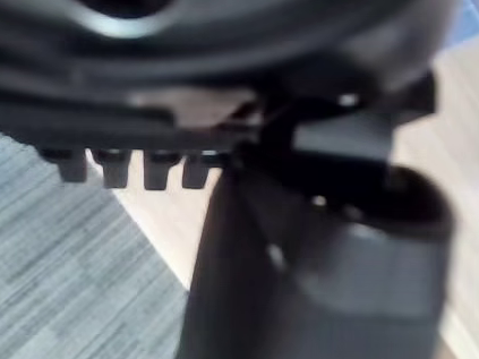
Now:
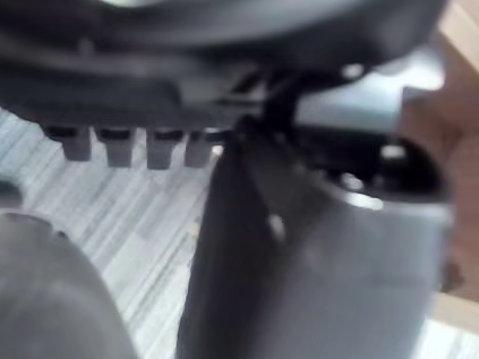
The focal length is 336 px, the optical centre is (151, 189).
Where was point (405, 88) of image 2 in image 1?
moved
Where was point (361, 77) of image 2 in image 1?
moved
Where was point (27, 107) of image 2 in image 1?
on the gripper
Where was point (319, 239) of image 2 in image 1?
moved
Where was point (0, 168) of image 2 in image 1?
out of view
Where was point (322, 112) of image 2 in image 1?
moved
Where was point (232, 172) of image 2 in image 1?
on the gripper
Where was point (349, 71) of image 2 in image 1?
moved
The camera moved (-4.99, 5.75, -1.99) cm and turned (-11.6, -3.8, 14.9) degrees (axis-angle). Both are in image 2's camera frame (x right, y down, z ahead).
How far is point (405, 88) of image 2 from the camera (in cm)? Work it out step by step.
Same point in image 1: it moved, so can't triangulate
Estimated depth ≈ 4.9 cm
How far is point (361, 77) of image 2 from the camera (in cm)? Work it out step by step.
Same point in image 1: it moved, so can't triangulate
Estimated depth ≈ 4.9 cm
